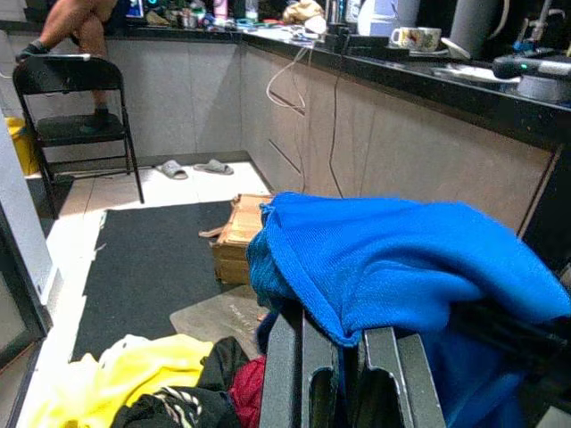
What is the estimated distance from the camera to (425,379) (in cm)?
6.6

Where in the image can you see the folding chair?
(77, 99)

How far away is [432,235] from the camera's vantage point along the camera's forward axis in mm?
92

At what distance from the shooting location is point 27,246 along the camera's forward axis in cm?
96.3

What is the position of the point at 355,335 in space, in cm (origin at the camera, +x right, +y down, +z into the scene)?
(1.3, 2.4, 7.1)

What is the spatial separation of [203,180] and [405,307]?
6.025 feet

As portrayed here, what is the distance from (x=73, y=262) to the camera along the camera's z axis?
4.160 ft

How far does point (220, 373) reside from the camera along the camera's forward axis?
1.430 ft

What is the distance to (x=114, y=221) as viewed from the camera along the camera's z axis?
1.493 meters

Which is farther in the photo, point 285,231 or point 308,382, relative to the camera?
point 285,231

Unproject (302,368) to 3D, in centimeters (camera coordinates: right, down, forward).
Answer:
(0.3, 2.9, 6.7)

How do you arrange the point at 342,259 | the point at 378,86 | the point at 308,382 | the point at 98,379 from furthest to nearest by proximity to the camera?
1. the point at 378,86
2. the point at 98,379
3. the point at 342,259
4. the point at 308,382

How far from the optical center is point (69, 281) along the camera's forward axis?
119.3 cm

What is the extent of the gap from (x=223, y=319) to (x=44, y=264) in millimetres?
542

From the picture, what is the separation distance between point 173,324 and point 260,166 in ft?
3.199

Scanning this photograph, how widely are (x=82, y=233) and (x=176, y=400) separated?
4.094 ft

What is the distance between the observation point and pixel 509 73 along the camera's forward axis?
63.9 centimetres

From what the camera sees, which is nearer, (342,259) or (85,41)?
(342,259)
